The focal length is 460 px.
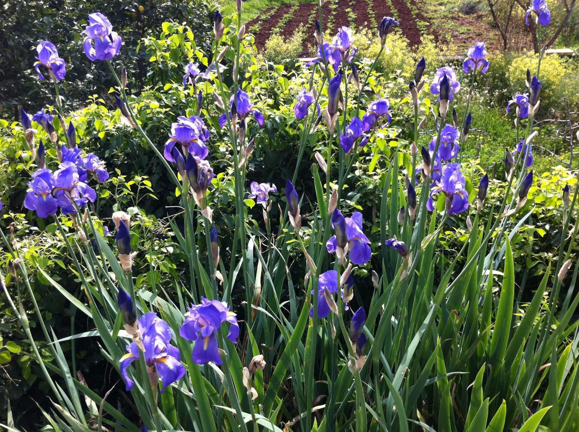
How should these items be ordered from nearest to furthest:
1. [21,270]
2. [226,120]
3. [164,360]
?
[164,360], [21,270], [226,120]

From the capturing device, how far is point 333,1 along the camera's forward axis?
18203mm

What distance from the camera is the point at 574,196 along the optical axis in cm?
146

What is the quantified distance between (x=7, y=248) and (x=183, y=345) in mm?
1535

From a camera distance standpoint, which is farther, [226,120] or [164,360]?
[226,120]

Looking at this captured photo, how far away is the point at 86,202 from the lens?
4.72 ft

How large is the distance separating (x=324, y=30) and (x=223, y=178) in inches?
500

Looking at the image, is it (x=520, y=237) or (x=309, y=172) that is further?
(x=309, y=172)

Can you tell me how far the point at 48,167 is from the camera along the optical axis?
2666 millimetres

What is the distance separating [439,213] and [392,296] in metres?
1.06

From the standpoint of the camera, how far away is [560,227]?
7.66ft

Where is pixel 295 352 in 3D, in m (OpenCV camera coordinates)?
(0.02, 0.42, 1.43)

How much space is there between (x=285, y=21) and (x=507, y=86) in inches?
345

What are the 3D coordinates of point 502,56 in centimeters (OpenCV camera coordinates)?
(360, -270, 783)

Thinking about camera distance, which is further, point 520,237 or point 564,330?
point 520,237

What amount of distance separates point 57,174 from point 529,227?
79.2 inches

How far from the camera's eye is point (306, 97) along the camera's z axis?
6.59ft

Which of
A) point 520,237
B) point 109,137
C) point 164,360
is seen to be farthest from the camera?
point 109,137

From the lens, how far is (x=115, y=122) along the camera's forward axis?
2.92 m

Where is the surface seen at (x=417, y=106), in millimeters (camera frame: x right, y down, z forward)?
(414, -356, 1501)

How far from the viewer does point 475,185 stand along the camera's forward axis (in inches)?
106

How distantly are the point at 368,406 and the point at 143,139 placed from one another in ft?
7.02

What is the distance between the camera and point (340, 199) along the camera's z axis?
2396 mm
